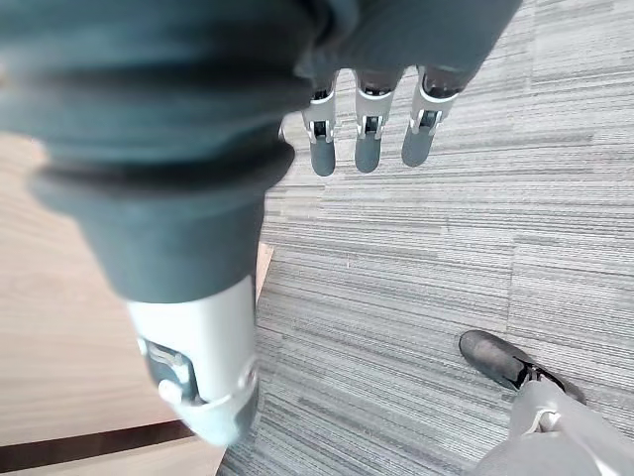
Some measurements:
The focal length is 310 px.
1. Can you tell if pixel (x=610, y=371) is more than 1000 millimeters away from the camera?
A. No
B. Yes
A.
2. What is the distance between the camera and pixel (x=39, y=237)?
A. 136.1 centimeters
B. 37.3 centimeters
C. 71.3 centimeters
B.
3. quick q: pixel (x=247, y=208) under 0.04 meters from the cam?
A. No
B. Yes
A.
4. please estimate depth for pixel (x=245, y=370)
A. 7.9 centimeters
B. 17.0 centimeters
A.
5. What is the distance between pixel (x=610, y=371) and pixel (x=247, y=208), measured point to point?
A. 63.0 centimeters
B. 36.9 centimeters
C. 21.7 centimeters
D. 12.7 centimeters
A.
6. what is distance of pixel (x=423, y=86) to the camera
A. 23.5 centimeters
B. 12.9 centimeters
B.
